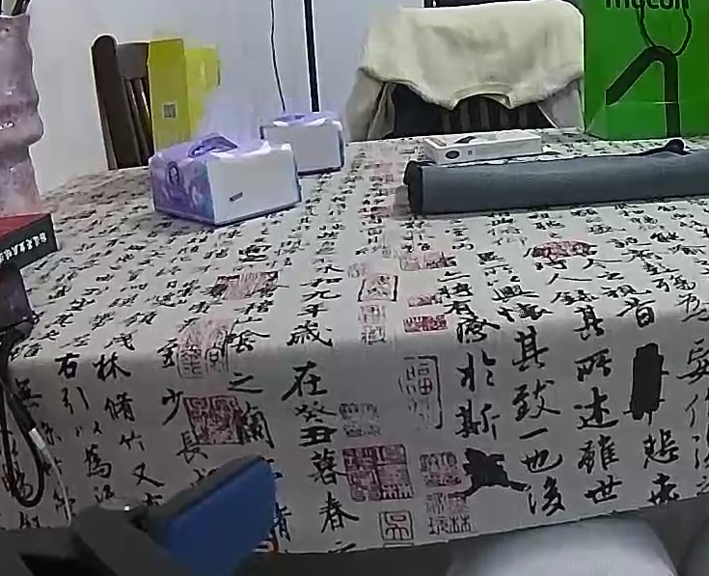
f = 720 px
[request] Guess how far the spot at pixel (348, 17) is from the lens. (in centimetres)
[reply] 213.3 cm
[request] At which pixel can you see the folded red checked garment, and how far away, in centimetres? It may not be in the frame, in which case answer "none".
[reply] none
[request] Locate the calligraphy-print tablecloth and estimate the distance from the camera (centimetres). It may not be in the frame, in which case answer "none".
[reply] (607, 316), 34.6 cm
[request] Point to a glossy green bag. It may not be in the frame, in which case answer "none".
[reply] (647, 58)
[request] Is it the spot at pixel (334, 43) or the spot at pixel (259, 260) that's farther from the camera?
[reply] the spot at pixel (334, 43)
